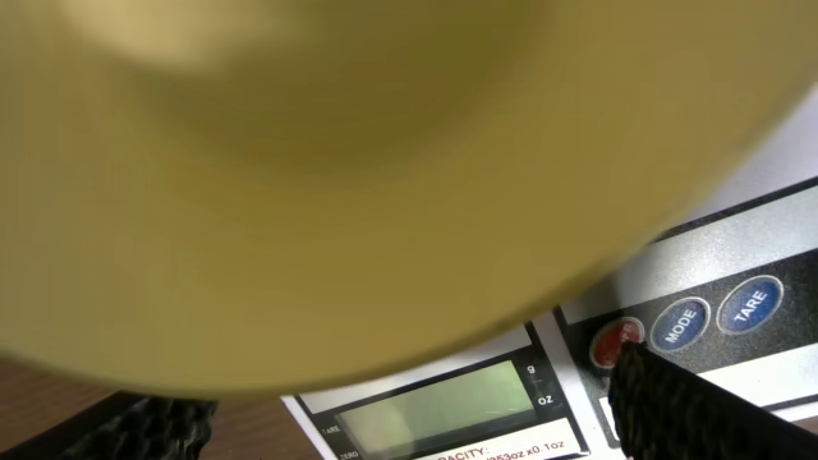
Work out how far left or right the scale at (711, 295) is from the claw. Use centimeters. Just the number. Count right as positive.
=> +6.8
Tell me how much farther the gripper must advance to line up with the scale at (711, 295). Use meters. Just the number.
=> 0.006
